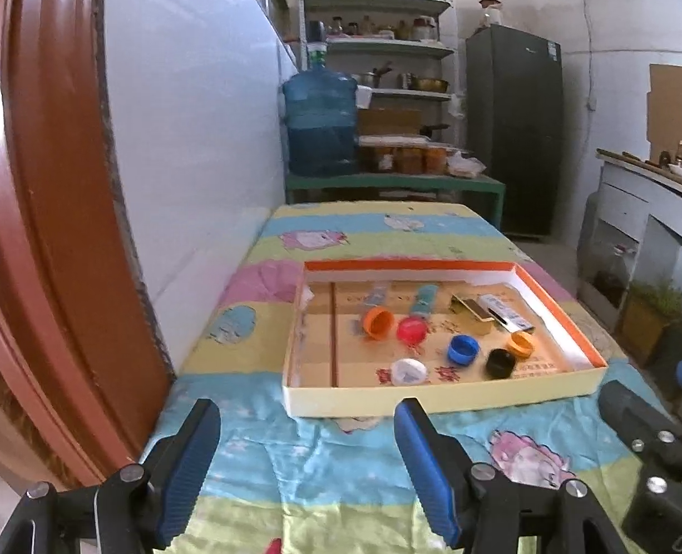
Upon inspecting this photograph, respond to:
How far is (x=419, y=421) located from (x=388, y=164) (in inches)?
47.03

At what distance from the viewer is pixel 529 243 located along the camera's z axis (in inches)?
83.61

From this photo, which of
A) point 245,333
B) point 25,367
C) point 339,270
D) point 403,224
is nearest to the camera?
point 25,367

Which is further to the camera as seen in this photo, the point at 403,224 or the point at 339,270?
the point at 403,224

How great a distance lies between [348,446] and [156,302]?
0.651 feet

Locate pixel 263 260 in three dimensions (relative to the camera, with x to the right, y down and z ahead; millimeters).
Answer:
(-121, -27, 526)

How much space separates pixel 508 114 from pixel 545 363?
2.073 metres

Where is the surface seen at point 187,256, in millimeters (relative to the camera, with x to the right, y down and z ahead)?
(-160, -25, 335)

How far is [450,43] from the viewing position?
6.150 ft

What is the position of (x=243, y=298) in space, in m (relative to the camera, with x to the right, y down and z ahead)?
(-0.121, 0.026, 0.415)

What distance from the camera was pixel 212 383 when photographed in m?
0.277

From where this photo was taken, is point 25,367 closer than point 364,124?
Yes

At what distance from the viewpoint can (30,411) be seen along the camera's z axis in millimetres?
191

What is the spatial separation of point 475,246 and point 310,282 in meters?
0.323

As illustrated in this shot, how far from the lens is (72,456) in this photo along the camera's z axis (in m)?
0.210

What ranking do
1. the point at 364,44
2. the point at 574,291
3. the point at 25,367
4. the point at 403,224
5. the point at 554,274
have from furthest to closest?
the point at 364,44, the point at 554,274, the point at 574,291, the point at 403,224, the point at 25,367

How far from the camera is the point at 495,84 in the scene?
1.721 meters

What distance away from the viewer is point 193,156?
34.9 cm

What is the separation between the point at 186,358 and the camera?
307 millimetres

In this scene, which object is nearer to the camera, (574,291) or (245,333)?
(245,333)

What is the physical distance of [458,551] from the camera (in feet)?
0.477

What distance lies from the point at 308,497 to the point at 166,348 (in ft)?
0.599

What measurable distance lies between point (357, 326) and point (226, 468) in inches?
7.59
